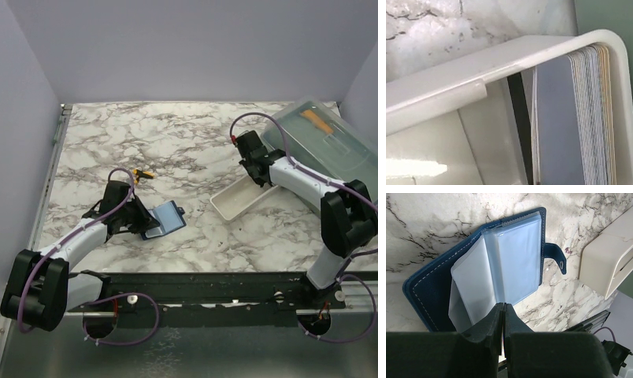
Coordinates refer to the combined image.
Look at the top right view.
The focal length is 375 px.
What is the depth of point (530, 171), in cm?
22.2
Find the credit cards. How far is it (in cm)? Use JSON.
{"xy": [592, 128], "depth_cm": 17.8}
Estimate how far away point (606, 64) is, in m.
0.17
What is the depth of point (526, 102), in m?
0.20
